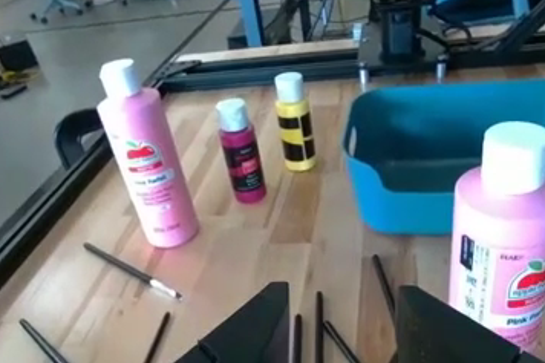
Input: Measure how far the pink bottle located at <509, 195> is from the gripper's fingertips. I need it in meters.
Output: about 0.142 m
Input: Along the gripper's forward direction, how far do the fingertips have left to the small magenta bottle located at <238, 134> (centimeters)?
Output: about 36.1 cm
